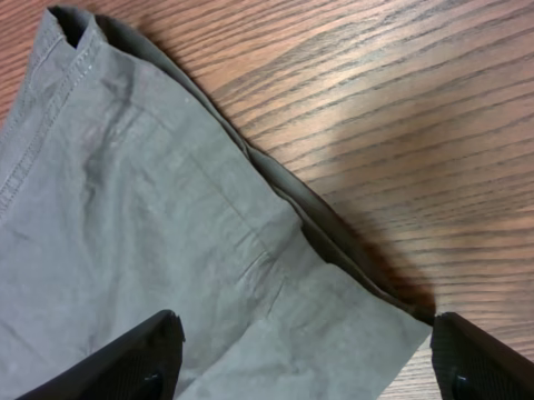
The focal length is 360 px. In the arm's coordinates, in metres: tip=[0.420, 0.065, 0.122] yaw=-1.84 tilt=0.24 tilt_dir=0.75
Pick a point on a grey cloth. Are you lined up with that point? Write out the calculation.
Grey cloth: at (129, 217)
Going straight down, the gripper lands at: (351, 194)
Offset right in the image ≈ -0.153 m
Offset up in the image ≈ -0.027 m
Image right, in the arm's axes = (cos(yaw), sin(yaw)) = (cos(-1.84), sin(-1.84)) = (-0.266, -0.964)
Image up, in the arm's axes = (-sin(yaw), cos(yaw)) = (0.964, -0.266)
Move = offset right × image right + offset up × image up = -0.153 × (-0.266, -0.964) + (-0.027) × (0.964, -0.266) = (0.015, 0.155) m
Goal = tip + move = (0.420, 0.065) + (0.015, 0.155) = (0.435, 0.220) m
Distance to move = √(0.015² + 0.155²) = 0.156 m
Lined up (within 0.02 m)? 0.156 ≥ 0.02, so no
